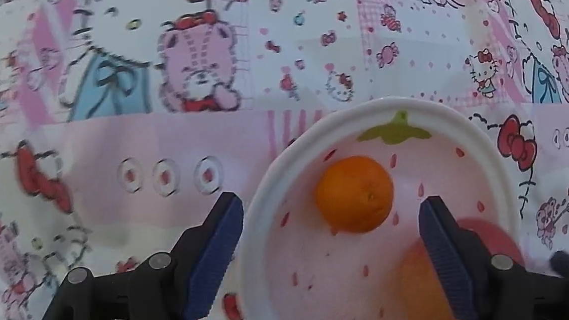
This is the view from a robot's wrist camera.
> Quick check: is the small orange mandarin at (353, 193) less than 2 centimeters wide? Write 1 for yes and 0 for no.
0
> Image-space vertical direction of the white strawberry-print bowl at (377, 115) relative to the small orange mandarin at (353, 193): up or down?
up
> Would moving the white strawberry-print bowl at (377, 115) left or right bring it to the horizontal centre of the image?
left
